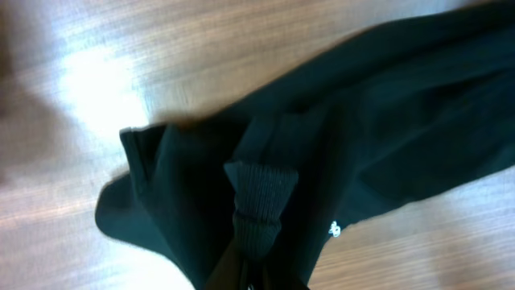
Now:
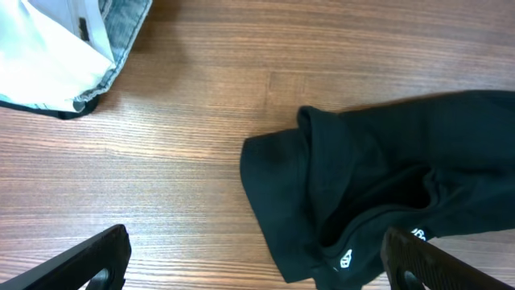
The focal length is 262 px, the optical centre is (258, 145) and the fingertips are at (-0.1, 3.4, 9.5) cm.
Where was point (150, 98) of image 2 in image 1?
[32, 161]
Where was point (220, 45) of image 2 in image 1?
[76, 82]
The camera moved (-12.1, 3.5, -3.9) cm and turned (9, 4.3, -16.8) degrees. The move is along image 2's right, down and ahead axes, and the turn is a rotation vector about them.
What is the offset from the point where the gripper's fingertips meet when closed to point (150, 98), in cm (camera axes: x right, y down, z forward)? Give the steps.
Match in image 1: (32, 161)
Lens distortion: small
With the camera's turn undone = (32, 161) rotated by (-9, -4.3, 16.8) degrees = (-6, 130)
Parallax in x = -6 - 150 = -156 px
Pixels from centre = -6 - 258 = -264 px
Depth = (focal length * move right - pixels from centre * move ahead) / parallax = (262 * (-12.1) - (-264) * (-3.9)) / (-156) = (-3170.2 - 1029.6) / (-156) = -4199.8 / (-156) = 26.9 cm
Right of the camera = (x - centre x) * depth / focal length = (150 - 258) * 26.9 / 262 = -11.1 cm
Down from the camera = (y - centre y) * depth / focal length = (98 - 145) * 26.9 / 262 = -4.8 cm
From the fingertips = (right, down, depth) - fingertips = (-11.1, -4.8, 26.9) - (-0.1, 3.4, 9.5) = (-11.0, -8.2, 17.4) cm
Between the fingers? no
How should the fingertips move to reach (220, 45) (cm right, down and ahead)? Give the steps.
Match in image 1: (76, 82)
Lens distortion: small
With the camera's turn undone = (76, 82) rotated by (-9, -4.3, 16.8) degrees = (75, 69)
Parallax in x = 75 - 220 = -145 px
Pixels from centre = 75 - 258 = -183 px
Depth = (focal length * move right - pixels from centre * move ahead) / parallax = (262 * (-12.1) - (-183) * (-3.9)) / (-145) = (-3170.2 - 713.7) / (-145) = -3883.9 / (-145) = 26.8 cm
Right of the camera = (x - centre x) * depth / focal length = (220 - 258) * 26.8 / 262 = -3.9 cm
Down from the camera = (y - centre y) * depth / focal length = (45 - 145) * 26.8 / 262 = -10.2 cm
From the fingertips = (right, down, depth) - fingertips = (-3.9, -10.2, 26.8) - (-0.1, 3.4, 9.5) = (-3.8, -13.6, 17.3) cm
Between the fingers? no
